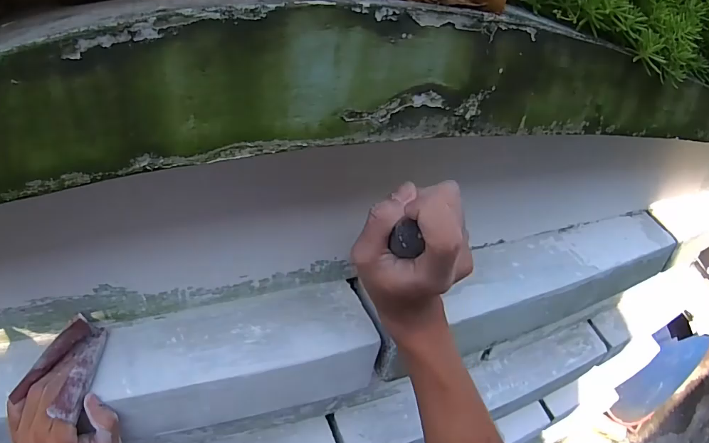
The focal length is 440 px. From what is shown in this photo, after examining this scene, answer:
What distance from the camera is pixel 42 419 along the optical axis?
0.249m

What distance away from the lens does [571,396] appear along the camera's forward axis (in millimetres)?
993

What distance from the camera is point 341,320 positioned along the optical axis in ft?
1.287

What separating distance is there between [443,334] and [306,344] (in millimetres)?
117

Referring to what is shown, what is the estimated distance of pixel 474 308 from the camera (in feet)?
1.416

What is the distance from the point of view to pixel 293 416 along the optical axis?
0.563 m

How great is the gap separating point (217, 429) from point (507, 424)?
0.699 m

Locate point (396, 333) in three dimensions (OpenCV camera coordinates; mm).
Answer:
(34, 85, 333)

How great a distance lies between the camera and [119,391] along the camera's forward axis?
0.294m

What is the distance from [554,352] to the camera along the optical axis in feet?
2.482

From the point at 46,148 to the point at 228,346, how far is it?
241 millimetres

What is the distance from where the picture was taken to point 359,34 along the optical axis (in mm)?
199

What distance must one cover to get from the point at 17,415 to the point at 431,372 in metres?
0.341

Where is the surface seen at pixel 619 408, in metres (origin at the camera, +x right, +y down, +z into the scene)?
(1.301, 0.793, 1.648)

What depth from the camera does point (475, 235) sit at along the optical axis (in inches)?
20.10

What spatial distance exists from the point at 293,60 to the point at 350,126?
0.049 metres

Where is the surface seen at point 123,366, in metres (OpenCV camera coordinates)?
(-0.192, 0.121, 0.315)
